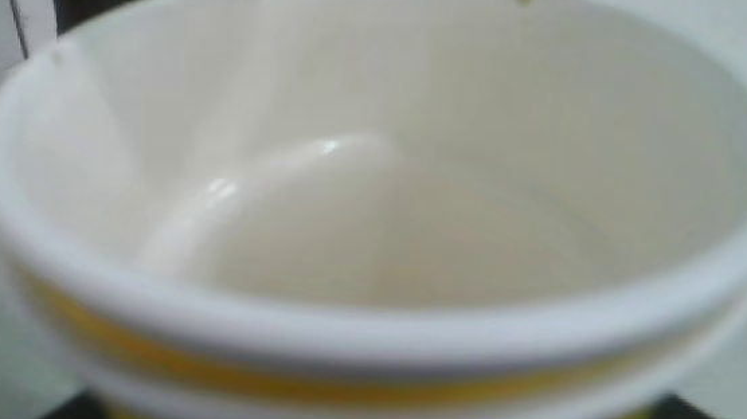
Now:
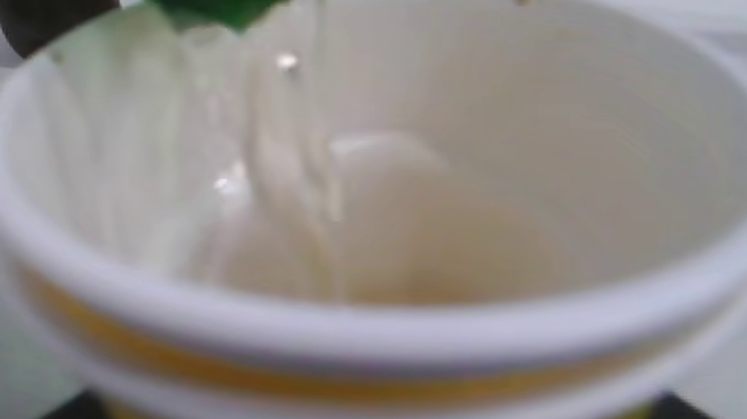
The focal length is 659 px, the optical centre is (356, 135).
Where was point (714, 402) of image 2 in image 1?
out of view
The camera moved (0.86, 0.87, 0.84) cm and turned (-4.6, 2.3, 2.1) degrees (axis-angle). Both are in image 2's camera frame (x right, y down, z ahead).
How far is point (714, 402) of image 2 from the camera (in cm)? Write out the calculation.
Match in image 1: out of view, so can't triangulate
Estimated depth ~ 16.6 cm
